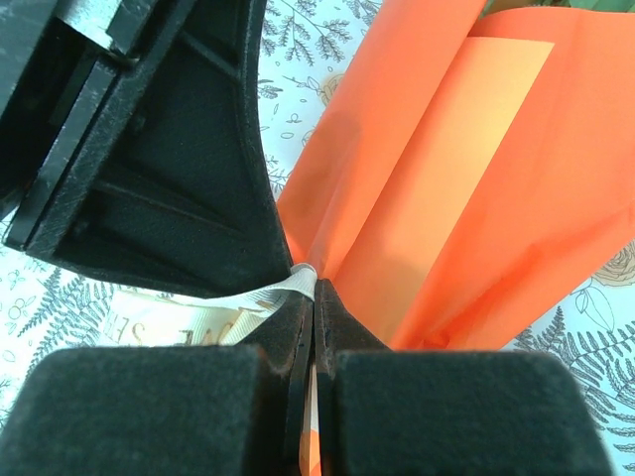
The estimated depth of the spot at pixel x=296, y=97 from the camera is 265 millimetres.
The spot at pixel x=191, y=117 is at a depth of 99 millimetres.
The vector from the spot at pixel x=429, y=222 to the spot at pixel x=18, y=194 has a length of 142 millimetres.
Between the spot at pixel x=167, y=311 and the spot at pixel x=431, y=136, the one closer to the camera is the spot at pixel x=167, y=311.
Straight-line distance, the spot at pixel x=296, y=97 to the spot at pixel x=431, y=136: 125 millimetres.
